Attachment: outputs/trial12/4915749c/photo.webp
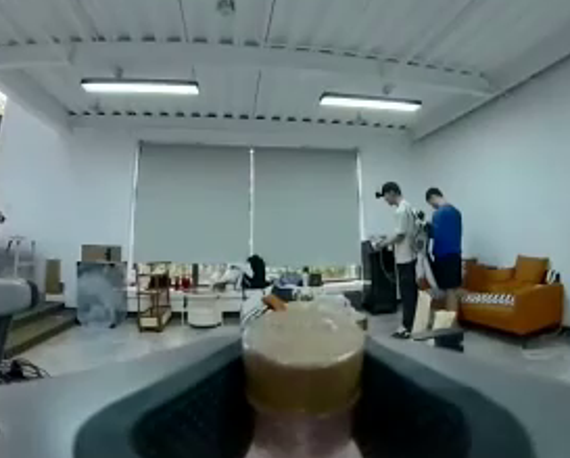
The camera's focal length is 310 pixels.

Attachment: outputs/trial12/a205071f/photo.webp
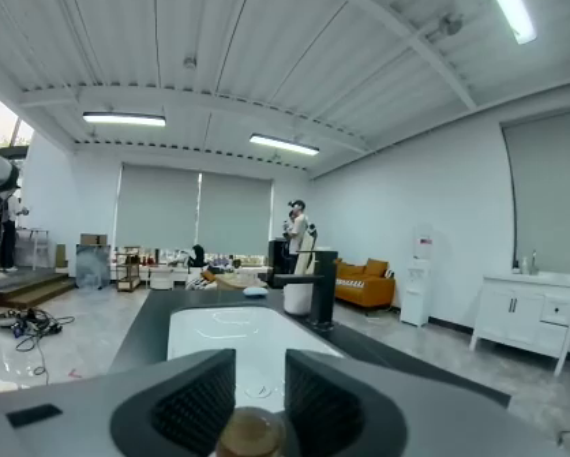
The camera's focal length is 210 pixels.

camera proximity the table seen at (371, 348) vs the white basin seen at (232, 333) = the table
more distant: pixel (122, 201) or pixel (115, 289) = pixel (122, 201)
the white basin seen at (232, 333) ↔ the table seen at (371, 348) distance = 1 ft
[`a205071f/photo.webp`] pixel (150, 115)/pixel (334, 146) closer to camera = pixel (150, 115)
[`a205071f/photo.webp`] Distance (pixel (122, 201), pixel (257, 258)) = 10 ft
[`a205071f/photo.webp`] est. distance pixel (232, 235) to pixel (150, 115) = 9 ft
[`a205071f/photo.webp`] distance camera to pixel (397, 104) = 8 ft
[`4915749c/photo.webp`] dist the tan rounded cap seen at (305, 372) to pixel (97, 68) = 12 ft
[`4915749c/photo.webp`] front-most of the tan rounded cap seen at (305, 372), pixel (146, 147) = the tan rounded cap seen at (305, 372)
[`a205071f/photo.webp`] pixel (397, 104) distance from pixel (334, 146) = 5 ft
